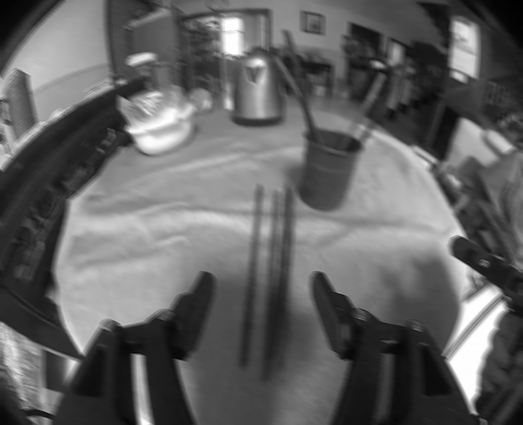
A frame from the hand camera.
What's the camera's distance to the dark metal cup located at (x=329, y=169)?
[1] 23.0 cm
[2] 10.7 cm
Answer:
[1]
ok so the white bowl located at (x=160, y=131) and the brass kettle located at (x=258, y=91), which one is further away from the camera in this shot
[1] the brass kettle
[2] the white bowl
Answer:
[1]
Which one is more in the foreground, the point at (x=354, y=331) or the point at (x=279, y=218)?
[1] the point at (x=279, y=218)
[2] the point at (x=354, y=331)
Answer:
[2]
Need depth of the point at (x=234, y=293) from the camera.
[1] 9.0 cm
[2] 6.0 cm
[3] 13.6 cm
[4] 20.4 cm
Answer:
[4]
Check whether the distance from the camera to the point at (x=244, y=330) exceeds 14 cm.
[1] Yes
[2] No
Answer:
[1]
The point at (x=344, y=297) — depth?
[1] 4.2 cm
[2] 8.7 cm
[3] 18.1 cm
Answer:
[2]
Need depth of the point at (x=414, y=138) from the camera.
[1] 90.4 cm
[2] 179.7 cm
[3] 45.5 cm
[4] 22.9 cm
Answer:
[2]
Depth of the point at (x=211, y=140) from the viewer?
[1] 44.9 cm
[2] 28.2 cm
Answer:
[1]
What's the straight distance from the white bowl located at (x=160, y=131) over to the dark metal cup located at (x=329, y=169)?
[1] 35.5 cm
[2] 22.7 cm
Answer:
[1]
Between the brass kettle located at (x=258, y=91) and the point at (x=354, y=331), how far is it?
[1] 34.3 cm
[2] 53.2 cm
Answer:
[2]
